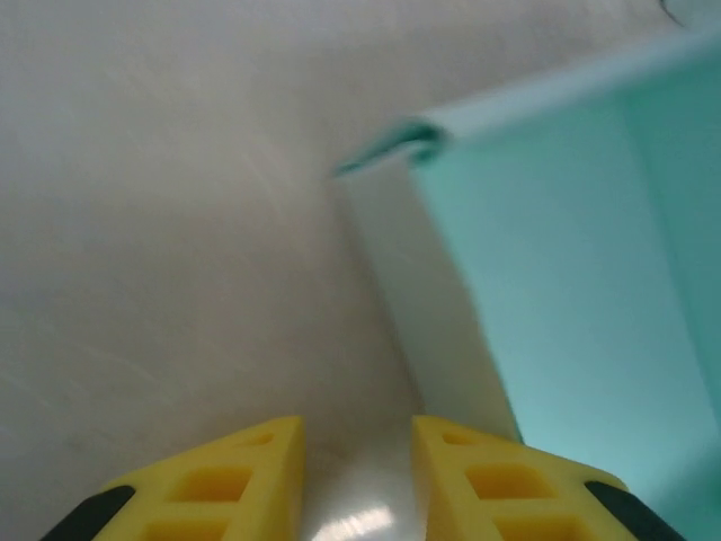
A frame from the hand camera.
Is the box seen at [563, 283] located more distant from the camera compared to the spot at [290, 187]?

Yes

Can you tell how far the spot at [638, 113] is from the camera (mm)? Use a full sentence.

The spot at [638, 113] sits 161 mm from the camera.

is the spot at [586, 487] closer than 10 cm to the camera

Yes

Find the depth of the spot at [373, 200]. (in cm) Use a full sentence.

The distance between the lens and the spot at [373, 200] is 9.8 cm.

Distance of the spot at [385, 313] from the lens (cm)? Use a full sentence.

The z-distance from the camera to the spot at [385, 313] is 10.8 cm.

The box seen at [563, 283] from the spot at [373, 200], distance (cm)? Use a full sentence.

From the box seen at [563, 283] to the spot at [373, 200] it is 8.3 cm.

